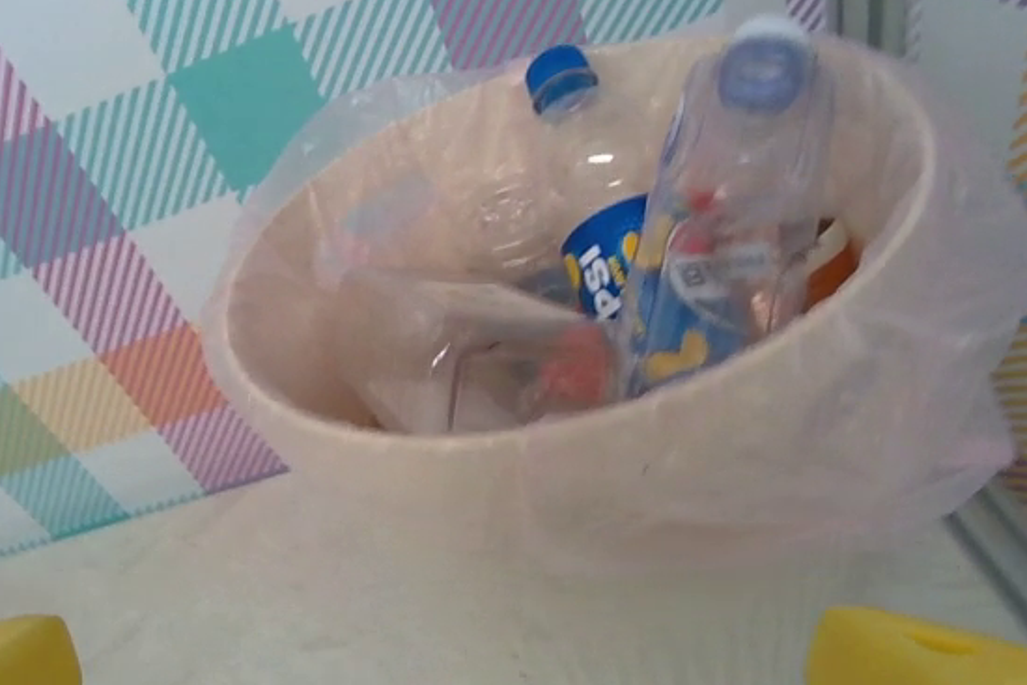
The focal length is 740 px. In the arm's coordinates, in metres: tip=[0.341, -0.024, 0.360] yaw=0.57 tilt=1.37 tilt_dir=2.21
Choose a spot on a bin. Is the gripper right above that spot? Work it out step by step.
Bin: pixel (680, 540)
Where the gripper would land: below the picture
Offset right in the picture ≈ 0.040 m
Offset up in the picture ≈ 0.075 m
Picture right, in the arm's axes = (cos(yaw), sin(yaw)) = (cos(0.57), sin(0.57)) = (0.842, 0.540)
Picture up, in the arm's axes = (-sin(yaw), cos(yaw)) = (-0.540, 0.842)
Move = offset right · picture right + offset up · picture up = 0.040 · (0.842, 0.540) + 0.075 · (-0.540, 0.842) = (-0.007, 0.085) m
Target = tip + move = (0.341, -0.024) + (-0.007, 0.085) = (0.334, 0.061) m
Distance to move = √((-0.007)² + 0.085²) = 0.085 m
Lined up (within 0.02 m)? 0.085 ≥ 0.02, so no
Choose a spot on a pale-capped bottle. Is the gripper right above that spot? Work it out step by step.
Pale-capped bottle: pixel (732, 167)
Where the gripper would land: below the picture
Offset right in the picture ≈ 0.103 m
Offset up in the picture ≈ 0.225 m
Picture right, in the arm's axes = (cos(yaw), sin(yaw)) = (cos(0.57), sin(0.57)) = (0.842, 0.540)
Picture up, in the arm's axes = (-sin(yaw), cos(yaw)) = (-0.540, 0.842)
Move = offset right · picture right + offset up · picture up = 0.103 · (0.842, 0.540) + 0.225 · (-0.540, 0.842) = (-0.035, 0.245) m
Target = tip + move = (0.341, -0.024) + (-0.035, 0.245) = (0.306, 0.221) m
Distance to move = √((-0.035)² + 0.245²) = 0.247 m
Lined up (within 0.02 m)? 0.247 ≥ 0.02, so no
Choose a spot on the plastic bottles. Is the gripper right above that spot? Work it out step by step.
Plastic bottles: pixel (661, 297)
Where the gripper would land: below the picture
Offset right in the picture ≈ 0.062 m
Offset up in the picture ≈ 0.181 m
Picture right, in the arm's axes = (cos(yaw), sin(yaw)) = (cos(0.57), sin(0.57)) = (0.842, 0.540)
Picture up, in the arm's axes = (-sin(yaw), cos(yaw)) = (-0.540, 0.842)
Move = offset right · picture right + offset up · picture up = 0.062 · (0.842, 0.540) + 0.181 · (-0.540, 0.842) = (-0.046, 0.186) m
Target = tip + move = (0.341, -0.024) + (-0.046, 0.186) = (0.295, 0.162) m
Distance to move = √((-0.046)² + 0.186²) = 0.192 m
Lined up (within 0.02 m)? 0.192 ≥ 0.02, so no
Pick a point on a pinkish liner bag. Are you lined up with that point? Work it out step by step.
Pinkish liner bag: pixel (942, 409)
Where the gripper would land: below the picture
Offset right in the picture ≈ 0.107 m
Offset up in the picture ≈ 0.084 m
Picture right, in the arm's axes = (cos(yaw), sin(yaw)) = (cos(0.57), sin(0.57)) = (0.842, 0.540)
Picture up, in the arm's axes = (-sin(yaw), cos(yaw)) = (-0.540, 0.842)
Move = offset right · picture right + offset up · picture up = 0.107 · (0.842, 0.540) + 0.084 · (-0.540, 0.842) = (0.045, 0.129) m
Target = tip + move = (0.341, -0.024) + (0.045, 0.129) = (0.386, 0.105) m
Distance to move = √(0.045² + 0.129²) = 0.137 m
Lined up (within 0.02 m)? 0.137 ≥ 0.02, so no
